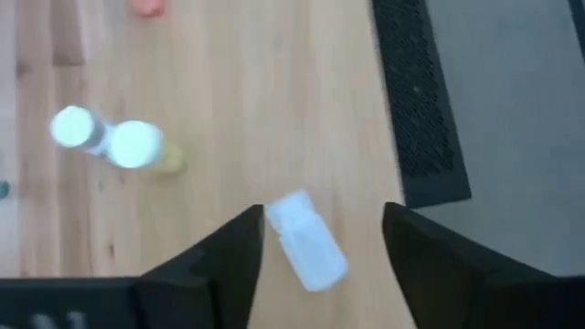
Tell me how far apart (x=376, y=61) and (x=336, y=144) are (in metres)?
0.08

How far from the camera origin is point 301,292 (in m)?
0.21

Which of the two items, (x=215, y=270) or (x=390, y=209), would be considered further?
(x=390, y=209)

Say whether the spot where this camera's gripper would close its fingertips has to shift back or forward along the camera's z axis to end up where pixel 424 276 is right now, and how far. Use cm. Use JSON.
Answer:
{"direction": "back", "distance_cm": 3.1}

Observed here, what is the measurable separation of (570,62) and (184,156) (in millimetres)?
1687

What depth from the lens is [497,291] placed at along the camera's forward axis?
0.175 ft

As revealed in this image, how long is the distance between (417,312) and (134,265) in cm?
35.4

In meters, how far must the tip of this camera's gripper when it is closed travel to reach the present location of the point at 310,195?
0.12

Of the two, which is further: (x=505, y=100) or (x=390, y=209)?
(x=505, y=100)

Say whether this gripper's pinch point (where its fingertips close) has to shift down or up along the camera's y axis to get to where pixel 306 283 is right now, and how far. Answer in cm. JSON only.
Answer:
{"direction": "down", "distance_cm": 5.9}

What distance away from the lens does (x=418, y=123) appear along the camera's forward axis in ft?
3.46

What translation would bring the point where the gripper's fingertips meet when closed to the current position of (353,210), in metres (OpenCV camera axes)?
(0.032, 0.014, 0.115)

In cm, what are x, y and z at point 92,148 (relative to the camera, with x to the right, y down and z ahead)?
(-20.3, -1.8, 29.4)

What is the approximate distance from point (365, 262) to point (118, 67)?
37.6 cm

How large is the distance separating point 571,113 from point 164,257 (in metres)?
1.63

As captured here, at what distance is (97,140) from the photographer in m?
0.29

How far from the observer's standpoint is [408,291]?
0.09m

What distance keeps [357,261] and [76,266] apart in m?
0.33

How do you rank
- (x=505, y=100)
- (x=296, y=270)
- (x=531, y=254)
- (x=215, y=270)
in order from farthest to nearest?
(x=505, y=100) > (x=531, y=254) > (x=296, y=270) > (x=215, y=270)

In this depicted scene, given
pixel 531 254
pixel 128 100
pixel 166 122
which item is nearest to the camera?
pixel 166 122

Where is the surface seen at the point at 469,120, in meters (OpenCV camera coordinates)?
(0.699, -0.189, 1.192)

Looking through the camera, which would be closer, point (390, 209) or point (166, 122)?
point (390, 209)

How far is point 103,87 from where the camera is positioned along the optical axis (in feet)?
1.22

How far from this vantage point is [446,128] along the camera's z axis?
1.06 meters

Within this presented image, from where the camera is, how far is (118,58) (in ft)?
1.24

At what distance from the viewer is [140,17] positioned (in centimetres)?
23.4

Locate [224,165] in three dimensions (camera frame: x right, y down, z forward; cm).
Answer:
(-5.4, -0.1, 22.2)
